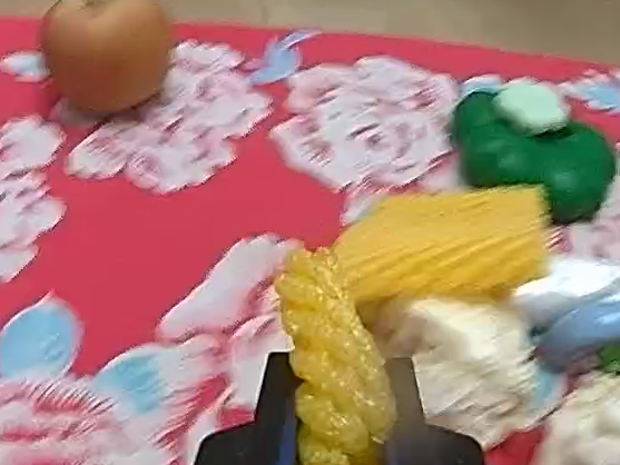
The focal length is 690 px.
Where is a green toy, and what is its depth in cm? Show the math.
Position in the image: (570, 159)
Edge pixels: (450, 119), (608, 186)
Span in pixels = sqrt((608 - 450)^2 + (186 - 119)^2) = 172 px
Physical span: about 9.1 cm
Distance from the camera = focal length * physical span / span in pixels = 690 * 9.1 / 172 = 36.5 cm
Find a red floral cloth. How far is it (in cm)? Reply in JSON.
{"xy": [38, 309], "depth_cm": 24.1}
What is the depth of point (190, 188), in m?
0.31
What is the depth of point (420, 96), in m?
0.41
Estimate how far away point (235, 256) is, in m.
0.28
